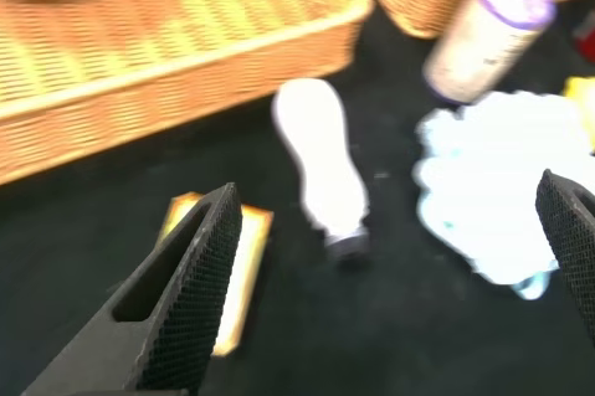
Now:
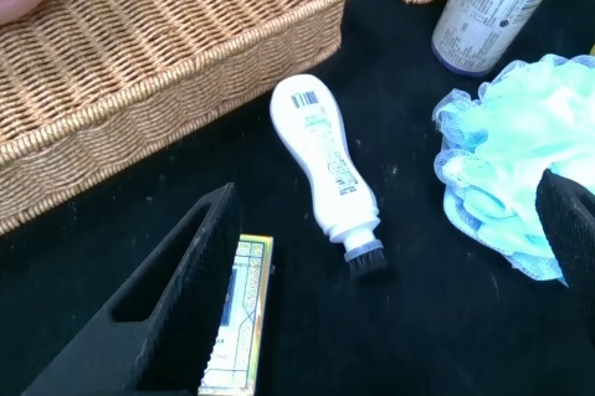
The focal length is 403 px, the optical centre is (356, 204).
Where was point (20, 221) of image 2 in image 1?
[39, 168]
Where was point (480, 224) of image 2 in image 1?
[449, 229]
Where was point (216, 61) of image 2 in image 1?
[238, 54]
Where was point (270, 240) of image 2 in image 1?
[269, 214]
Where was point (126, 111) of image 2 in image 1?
[153, 84]
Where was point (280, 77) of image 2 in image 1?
[290, 79]
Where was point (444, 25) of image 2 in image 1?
[436, 58]
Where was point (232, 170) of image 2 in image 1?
[237, 153]
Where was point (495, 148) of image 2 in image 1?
[471, 160]
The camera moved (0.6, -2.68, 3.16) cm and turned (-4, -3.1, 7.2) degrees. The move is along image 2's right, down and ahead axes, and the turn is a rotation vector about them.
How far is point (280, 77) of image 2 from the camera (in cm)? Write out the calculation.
In image 1: (290, 79)
Lens distortion: small
With the camera's turn undone = (290, 79) rotated by (4, 3.1, -7.2) degrees = (294, 57)
Parallax in y = 57 - 77 = -20 px
Pixels from centre = 57 - 204 = -147 px
Depth = (focal length * move down - pixels from centre * move ahead) / parallax = (403 * (-2.68) - (-147) * 3.16) / (-20) = (-1080.04 - (-464.52)) / (-20) = -615.52 / (-20) = 30.8 cm
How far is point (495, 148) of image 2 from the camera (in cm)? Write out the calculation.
In image 1: (471, 160)
Lens distortion: small
With the camera's turn undone = (471, 160) rotated by (4, 3.1, -7.2) degrees = (488, 114)
Parallax in y = 114 - 148 = -34 px
Pixels from centre = 114 - 204 = -90 px
Depth = (focal length * move down - pixels from centre * move ahead) / parallax = (403 * (-2.68) - (-90) * 3.16) / (-34) = (-1080.04 - (-284.4)) / (-34) = -795.64 / (-34) = 23.4 cm
